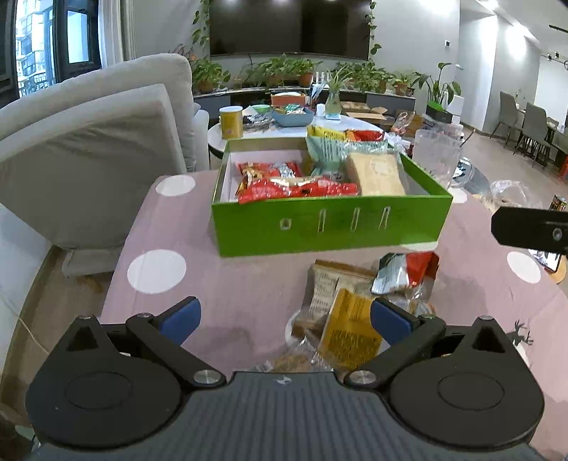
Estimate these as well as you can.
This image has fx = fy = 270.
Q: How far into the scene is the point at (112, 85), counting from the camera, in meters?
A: Around 0.396 m.
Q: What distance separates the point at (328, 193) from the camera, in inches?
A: Around 10.7 in.
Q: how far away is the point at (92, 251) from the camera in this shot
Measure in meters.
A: Around 0.752 m.
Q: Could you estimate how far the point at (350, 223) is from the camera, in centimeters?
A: Around 28.1 cm.
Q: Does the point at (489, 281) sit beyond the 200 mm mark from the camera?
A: Yes.
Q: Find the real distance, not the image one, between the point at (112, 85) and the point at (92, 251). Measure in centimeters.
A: Around 59.7 cm.
